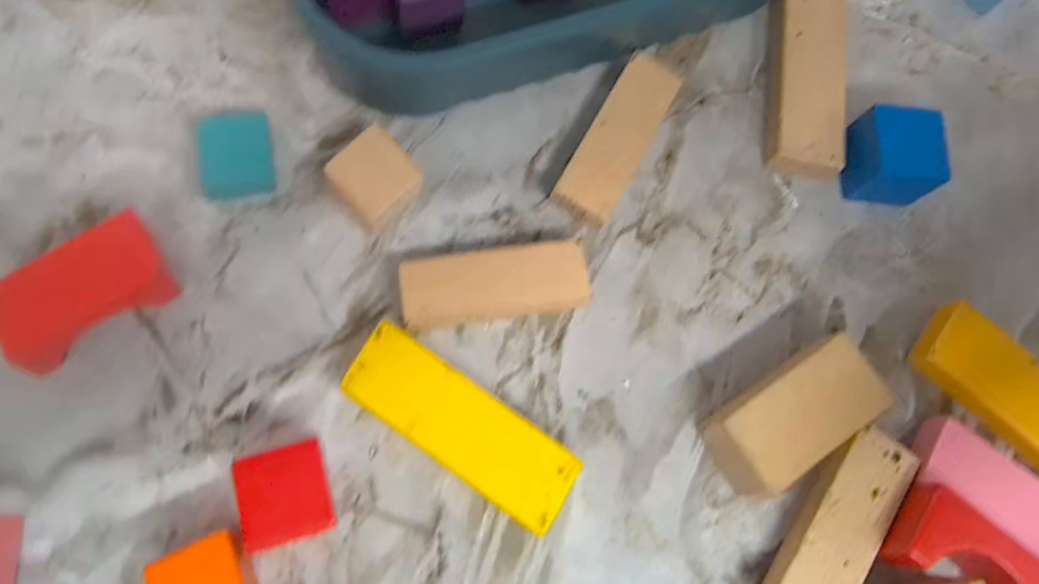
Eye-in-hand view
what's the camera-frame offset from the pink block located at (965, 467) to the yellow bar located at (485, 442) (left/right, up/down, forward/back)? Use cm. 17.9 centimeters left / 1.1 centimeters up / 0.8 centimeters back
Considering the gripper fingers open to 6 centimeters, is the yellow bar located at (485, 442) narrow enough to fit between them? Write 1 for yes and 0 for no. 1
